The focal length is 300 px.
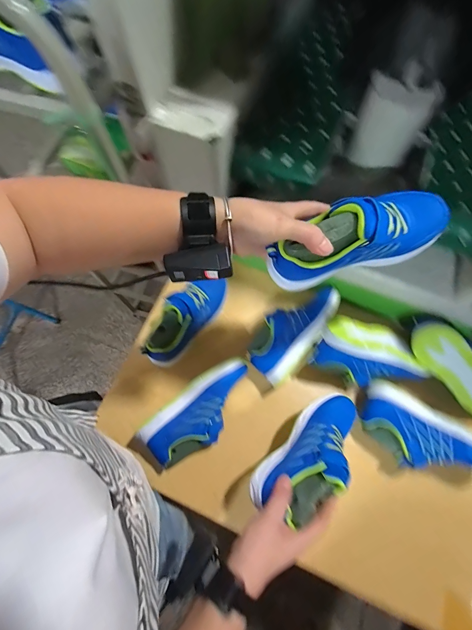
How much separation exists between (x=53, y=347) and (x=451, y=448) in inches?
60.03

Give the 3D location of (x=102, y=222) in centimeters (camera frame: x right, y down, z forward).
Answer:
(-12.8, -8.9, 28.8)

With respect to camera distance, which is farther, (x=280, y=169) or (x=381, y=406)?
(x=381, y=406)

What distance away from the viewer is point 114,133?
2.038 ft

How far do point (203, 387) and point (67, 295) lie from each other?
1222mm

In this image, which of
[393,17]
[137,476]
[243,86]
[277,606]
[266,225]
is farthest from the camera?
[277,606]

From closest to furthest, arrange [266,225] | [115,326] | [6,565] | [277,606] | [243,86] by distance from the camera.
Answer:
[6,565]
[266,225]
[243,86]
[277,606]
[115,326]

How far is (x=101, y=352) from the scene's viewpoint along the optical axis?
4.624 feet

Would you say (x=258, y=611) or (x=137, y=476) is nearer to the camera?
(x=137, y=476)

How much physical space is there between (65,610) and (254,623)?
52.43 inches

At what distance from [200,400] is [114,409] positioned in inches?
7.31

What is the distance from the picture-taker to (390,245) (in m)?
0.352

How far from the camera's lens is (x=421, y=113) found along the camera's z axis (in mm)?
445

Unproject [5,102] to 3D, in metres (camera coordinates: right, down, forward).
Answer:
(-0.304, -0.279, 0.396)

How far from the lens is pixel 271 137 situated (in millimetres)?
465

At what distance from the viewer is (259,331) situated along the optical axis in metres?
0.600

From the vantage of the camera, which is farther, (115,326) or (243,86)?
(115,326)

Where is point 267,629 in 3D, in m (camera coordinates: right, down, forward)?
(0.111, 1.122, 1.072)

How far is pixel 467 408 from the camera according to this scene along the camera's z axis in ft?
1.778

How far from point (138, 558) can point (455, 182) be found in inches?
23.51

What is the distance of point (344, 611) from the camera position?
1062 mm

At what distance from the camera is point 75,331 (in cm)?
143.0

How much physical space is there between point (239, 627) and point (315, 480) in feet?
0.584
